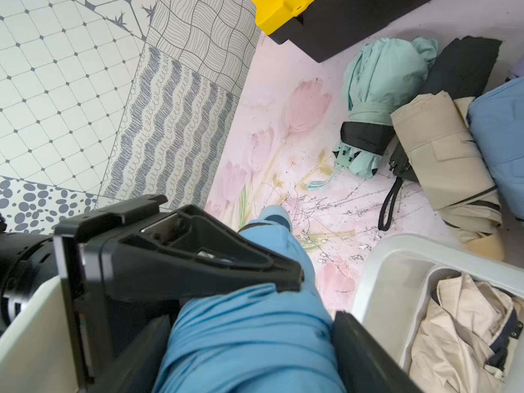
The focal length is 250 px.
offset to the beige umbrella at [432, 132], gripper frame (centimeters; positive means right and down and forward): [17.4, -2.4, 17.5]
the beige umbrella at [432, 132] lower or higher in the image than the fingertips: higher
